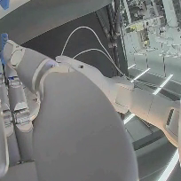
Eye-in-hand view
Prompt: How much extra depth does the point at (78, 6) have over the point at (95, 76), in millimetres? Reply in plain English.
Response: The distance from the camera to the point at (78, 6) exceeds that to the point at (95, 76) by 118 millimetres.

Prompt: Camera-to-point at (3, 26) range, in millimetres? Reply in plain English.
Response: The distance from the camera to the point at (3, 26) is 288 millimetres.

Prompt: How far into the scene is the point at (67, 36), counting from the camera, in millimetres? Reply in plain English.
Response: The estimated depth of the point at (67, 36) from the camera is 670 millimetres.

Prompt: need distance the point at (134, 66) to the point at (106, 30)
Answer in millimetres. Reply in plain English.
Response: The point at (134, 66) and the point at (106, 30) sit about 4292 millimetres from each other.

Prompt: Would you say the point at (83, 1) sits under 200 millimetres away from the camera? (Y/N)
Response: N

